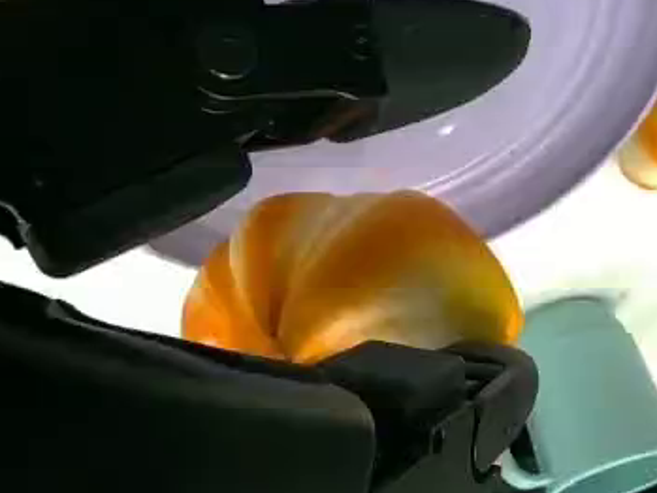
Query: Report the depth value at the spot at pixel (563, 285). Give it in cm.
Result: ~38.6 cm.
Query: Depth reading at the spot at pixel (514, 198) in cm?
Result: ~28.0 cm.
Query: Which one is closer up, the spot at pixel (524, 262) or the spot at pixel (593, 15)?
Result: The spot at pixel (593, 15).
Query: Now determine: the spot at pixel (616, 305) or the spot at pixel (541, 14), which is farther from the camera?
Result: The spot at pixel (616, 305).
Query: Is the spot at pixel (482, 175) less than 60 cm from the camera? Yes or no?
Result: Yes.
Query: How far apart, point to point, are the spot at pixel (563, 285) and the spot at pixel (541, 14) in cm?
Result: ~19.5 cm.
